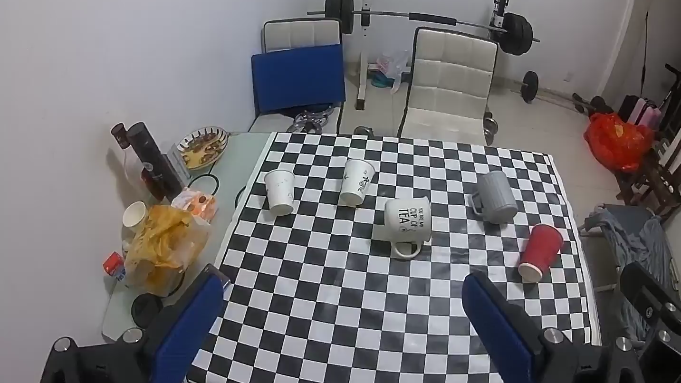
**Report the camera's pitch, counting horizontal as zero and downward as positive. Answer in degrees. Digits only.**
51

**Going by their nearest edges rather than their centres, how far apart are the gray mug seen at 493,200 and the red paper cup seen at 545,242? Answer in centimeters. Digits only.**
6

